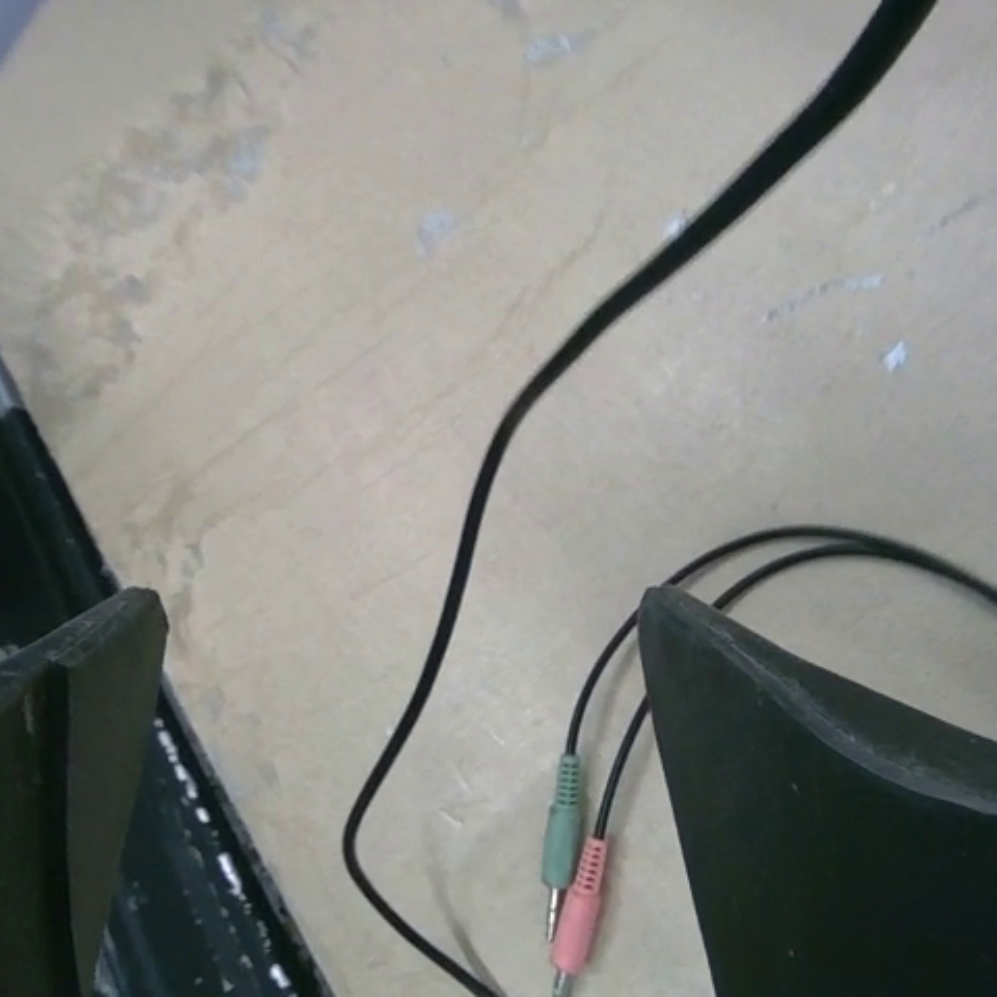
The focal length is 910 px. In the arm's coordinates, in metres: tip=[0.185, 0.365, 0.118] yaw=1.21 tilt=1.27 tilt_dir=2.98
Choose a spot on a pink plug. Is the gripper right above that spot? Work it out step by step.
Pink plug: pixel (572, 946)
Spot straight below the gripper: (633, 678)
Offset right in the picture: about -0.021 m
Offset up in the picture: about -0.066 m
Picture right, in the arm's axes = (cos(yaw), sin(yaw)) = (cos(1.21), sin(1.21)) = (0.353, 0.936)
Picture up, in the arm's axes = (-sin(yaw), cos(yaw)) = (-0.936, 0.353)
Move = offset right * picture right + offset up * picture up = -0.021 * (0.353, 0.936) + (-0.066) * (-0.936, 0.353) = (0.054, -0.043) m
Goal = tip + move = (0.185, 0.365) + (0.054, -0.043) = (0.239, 0.322) m
Length of the move = sqrt(0.054^2 + (-0.043)^2) = 0.069 m
Lined up (within 0.02 m)? 0.069 >= 0.02, so no
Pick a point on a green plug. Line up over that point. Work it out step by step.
Green plug: pixel (566, 798)
Spot straight below the gripper: (633, 678)
Offset right in the picture: about -0.020 m
Offset up in the picture: about -0.030 m
Picture right, in the arm's axes = (cos(yaw), sin(yaw)) = (cos(1.21), sin(1.21)) = (0.353, 0.936)
Picture up, in the arm's axes = (-sin(yaw), cos(yaw)) = (-0.936, 0.353)
Move = offset right * picture right + offset up * picture up = -0.020 * (0.353, 0.936) + (-0.030) * (-0.936, 0.353) = (0.021, -0.029) m
Goal = tip + move = (0.185, 0.365) + (0.021, -0.029) = (0.206, 0.336) m
Length of the move = sqrt(0.021^2 + (-0.029)^2) = 0.036 m
Lined up already (within 0.02 m)? 0.036 >= 0.02, so no
